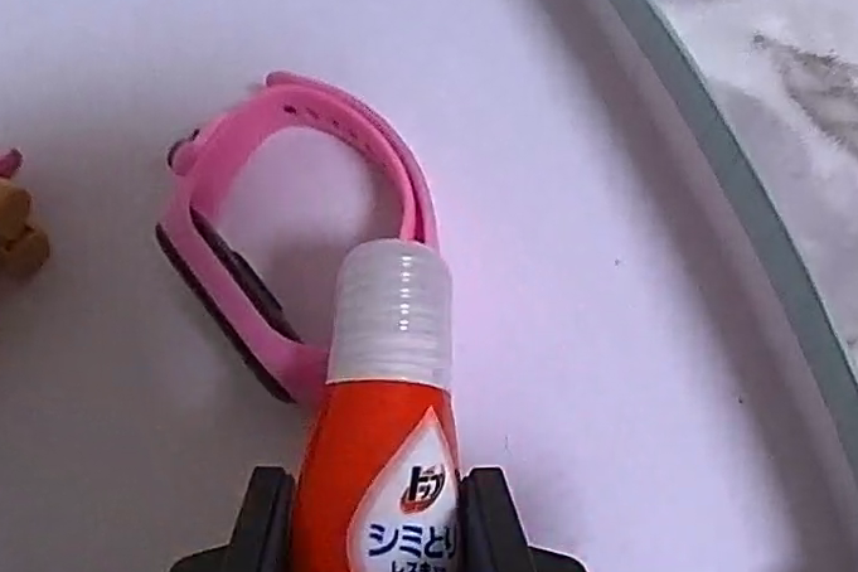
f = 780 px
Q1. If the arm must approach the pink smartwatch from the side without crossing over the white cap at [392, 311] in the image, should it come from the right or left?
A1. Left.

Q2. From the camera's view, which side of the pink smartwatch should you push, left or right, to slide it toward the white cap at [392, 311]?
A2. Left.

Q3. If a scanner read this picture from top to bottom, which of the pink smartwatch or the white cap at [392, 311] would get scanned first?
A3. The pink smartwatch.

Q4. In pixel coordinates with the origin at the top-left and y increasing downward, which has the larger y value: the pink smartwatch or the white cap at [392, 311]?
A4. The white cap.

